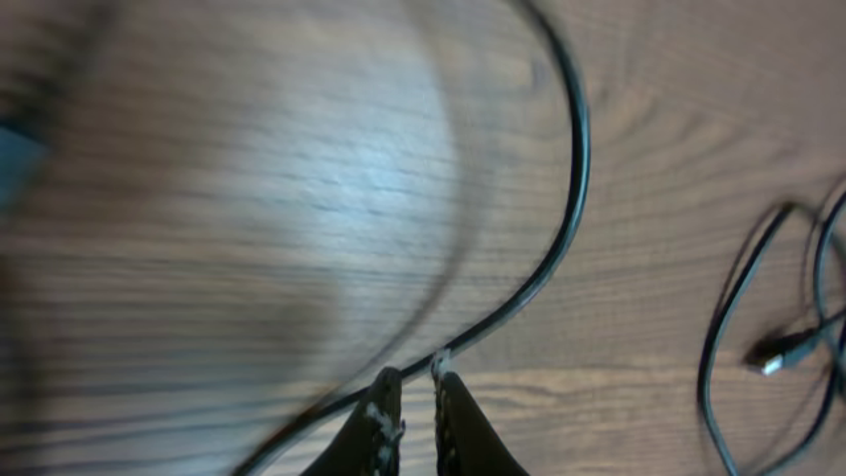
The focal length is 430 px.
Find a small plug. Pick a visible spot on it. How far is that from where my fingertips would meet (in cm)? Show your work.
Where the fingertips would meet: pixel (420, 391), depth ≈ 9.5 cm
Small plug: pixel (780, 351), depth ≈ 25.4 cm
Forward = object depth − fingertip depth = 25.4 − 9.5 = 15.9 cm
Right of the fingertips ≈ 21.4 cm
Down from the fingertips ≈ 3.3 cm
Distance = √(forward² + right² + down²) = √(15.9² + 21.4² + 3.3²) = 26.9 cm
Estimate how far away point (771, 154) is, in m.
0.22
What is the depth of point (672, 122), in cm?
18.6
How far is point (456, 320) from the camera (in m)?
0.16
